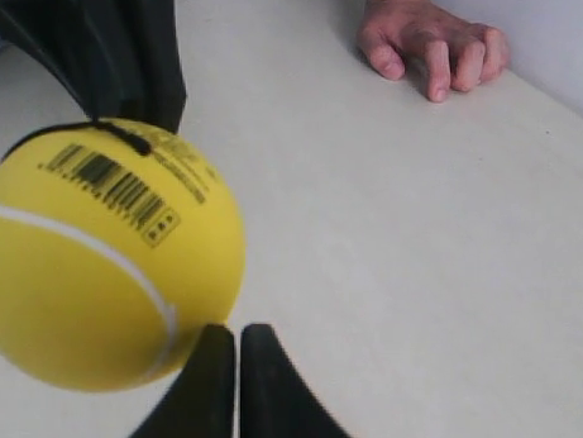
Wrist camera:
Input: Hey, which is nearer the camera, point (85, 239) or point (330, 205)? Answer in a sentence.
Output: Of point (85, 239) and point (330, 205), the one in front from the camera's view is point (85, 239).
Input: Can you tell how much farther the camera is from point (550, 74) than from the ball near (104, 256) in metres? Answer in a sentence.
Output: Point (550, 74) is farther from the camera than the ball near (104, 256) by 0.398 m.
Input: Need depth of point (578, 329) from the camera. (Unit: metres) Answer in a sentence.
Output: The estimated depth of point (578, 329) from the camera is 0.312 m.
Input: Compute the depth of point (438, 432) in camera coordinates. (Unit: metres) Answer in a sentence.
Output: Point (438, 432) lies at roughly 0.264 m from the camera.
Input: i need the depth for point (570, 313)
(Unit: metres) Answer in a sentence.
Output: The camera depth at point (570, 313) is 0.320 m.
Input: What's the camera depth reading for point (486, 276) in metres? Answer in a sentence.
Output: The estimated depth of point (486, 276) from the camera is 0.339 m.
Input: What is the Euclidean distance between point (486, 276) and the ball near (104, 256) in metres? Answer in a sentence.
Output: Between point (486, 276) and the ball near (104, 256), the distance is 0.270 m.
